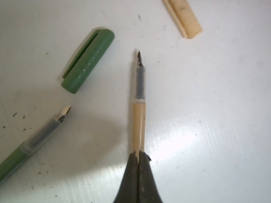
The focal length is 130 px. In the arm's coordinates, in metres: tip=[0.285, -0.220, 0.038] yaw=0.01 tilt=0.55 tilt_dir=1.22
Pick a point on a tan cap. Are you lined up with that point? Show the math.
Tan cap: at (181, 7)
Where the gripper would land: (131, 147)
Offset right in the picture ~ 0.045 m
Offset up in the picture ~ 0.123 m
Picture right, in the arm's axes = (cos(yaw), sin(yaw)) = (cos(0.01), sin(0.01)) = (1.000, 0.010)
Picture up, in the arm's axes = (-sin(yaw), cos(yaw)) = (-0.010, 1.000)
Move = offset right * picture right + offset up * picture up = 0.045 * (1.000, 0.010) + 0.123 * (-0.010, 1.000) = (0.044, 0.123) m
New position = tip + move = (0.285, -0.220) + (0.044, 0.123) = (0.329, -0.097) m
Length of the move = sqrt(0.044**2 + 0.123**2) = 0.131 m
Lined up (within 0.02 m)? 0.131 >= 0.02, so no
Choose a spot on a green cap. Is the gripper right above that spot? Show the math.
Green cap: at (88, 60)
Where the gripper would land: (131, 147)
Offset right in the picture ~ -0.036 m
Offset up in the picture ~ 0.072 m
Picture right, in the arm's axes = (cos(yaw), sin(yaw)) = (cos(0.01), sin(0.01)) = (1.000, 0.010)
Picture up, in the arm's axes = (-sin(yaw), cos(yaw)) = (-0.010, 1.000)
Move = offset right * picture right + offset up * picture up = -0.036 * (1.000, 0.010) + 0.072 * (-0.010, 1.000) = (-0.037, 0.072) m
New position = tip + move = (0.285, -0.220) + (-0.037, 0.072) = (0.248, -0.148) m
Length of the move = sqrt((-0.037)**2 + 0.072**2) = 0.081 m
Lined up (within 0.02 m)? 0.081 >= 0.02, so no
